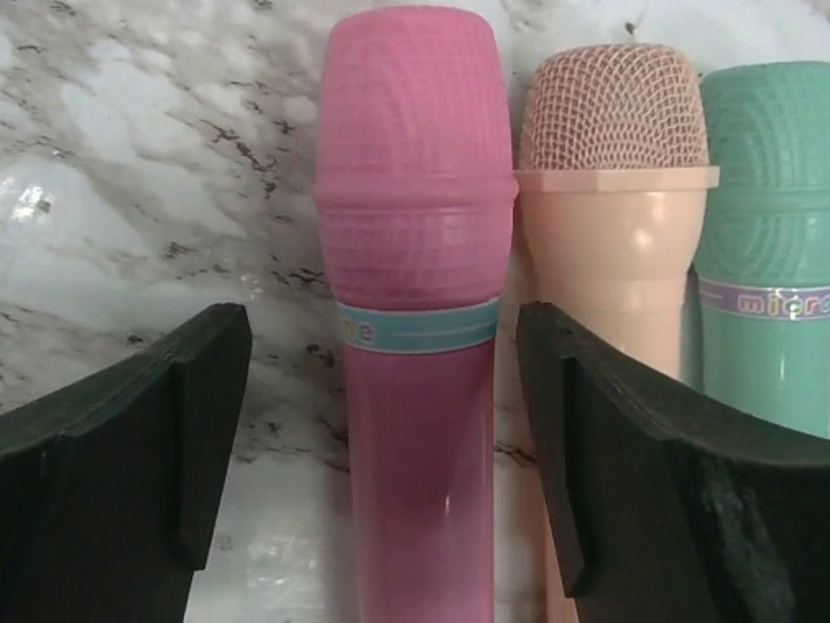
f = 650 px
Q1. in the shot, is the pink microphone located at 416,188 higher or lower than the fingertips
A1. Higher.

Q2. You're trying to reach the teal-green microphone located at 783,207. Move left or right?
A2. Right.

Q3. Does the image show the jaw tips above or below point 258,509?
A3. Above.

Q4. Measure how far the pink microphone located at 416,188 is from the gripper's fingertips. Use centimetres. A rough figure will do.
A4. 4 cm.

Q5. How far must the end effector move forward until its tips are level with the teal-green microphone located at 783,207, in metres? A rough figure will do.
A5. 0.03 m.

